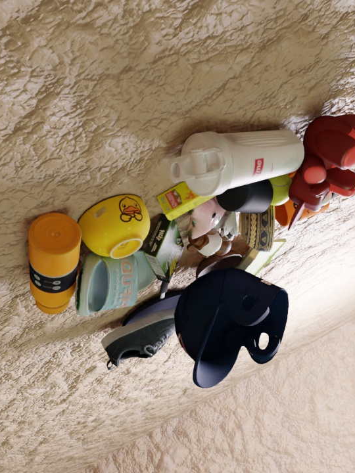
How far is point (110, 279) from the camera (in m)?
1.021
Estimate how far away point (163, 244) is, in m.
1.101
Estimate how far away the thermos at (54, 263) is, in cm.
97.8
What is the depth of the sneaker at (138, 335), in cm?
144.2
